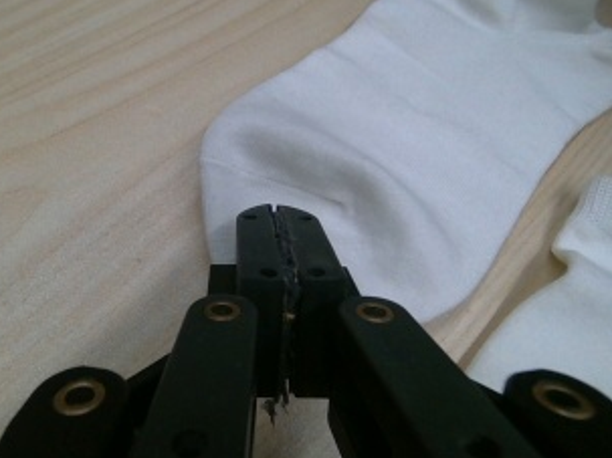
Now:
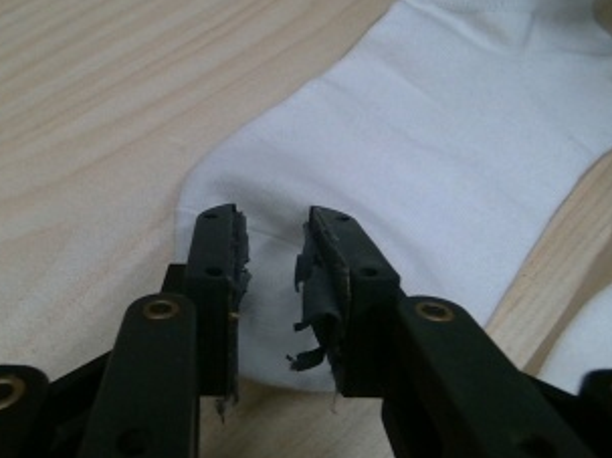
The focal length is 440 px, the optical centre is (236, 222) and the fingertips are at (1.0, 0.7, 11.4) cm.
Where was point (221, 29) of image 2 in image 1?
[204, 4]
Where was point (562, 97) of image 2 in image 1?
[546, 72]
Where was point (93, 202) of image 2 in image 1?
[70, 164]
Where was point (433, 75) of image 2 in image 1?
[426, 50]
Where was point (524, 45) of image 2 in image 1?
[512, 22]
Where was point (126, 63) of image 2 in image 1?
[107, 33]
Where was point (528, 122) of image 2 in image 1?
[514, 94]
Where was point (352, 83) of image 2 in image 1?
[355, 53]
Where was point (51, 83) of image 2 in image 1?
[31, 49]
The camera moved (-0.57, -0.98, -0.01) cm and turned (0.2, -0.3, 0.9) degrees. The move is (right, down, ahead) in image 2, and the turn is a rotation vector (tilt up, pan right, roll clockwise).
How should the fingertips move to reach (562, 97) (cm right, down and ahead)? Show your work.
In image 1: (546, 72)
Lens distortion: small
Without the rotation = (546, 72) rotated by (-0.2, 0.3, -0.9) degrees = (547, 68)
Shift in y = 68 - 97 = -29 px
Pixels from centre = 68 - 222 = -154 px
Depth = (focal length * move down - pixels from centre * move ahead) / shift = (440 * (-0.98) - (-154) * (-0.01)) / (-29) = (-431.2 - 1.54) / (-29) = -432.74 / (-29) = 14.9 cm
Right of the camera ~ 11.2 cm
Down from the camera ~ -4.3 cm
Offset = (right, down, depth) - fingertips = (11.2, -4.3, 14.9) - (1.0, 0.7, 11.4) = (10.2, -5.0, 3.5) cm
Between the fingers? no
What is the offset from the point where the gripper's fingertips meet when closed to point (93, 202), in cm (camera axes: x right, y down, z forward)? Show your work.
In image 1: (70, 164)
Lens distortion: small
Without the rotation = (70, 164) rotated by (-0.2, 0.3, -0.9) degrees = (72, 168)
Shift in y = 168 - 202 = -34 px
Pixels from centre = 168 - 222 = -54 px
Depth = (focal length * move down - pixels from centre * move ahead) / shift = (440 * (-0.98) - (-54) * (-0.01)) / (-34) = (-431.2 - 0.54) / (-34) = -431.74 / (-34) = 12.7 cm
Right of the camera = (x - centre x) * depth / focal length = (93 - 236) * 12.7 / 440 = -4.1 cm
Down from the camera = (y - centre y) * depth / focal length = (202 - 222) * 12.7 / 440 = -0.6 cm
Offset = (right, down, depth) - fingertips = (-4.1, -0.6, 12.7) - (1.0, 0.7, 11.4) = (-5.1, -1.3, 1.3) cm
Between the fingers? no
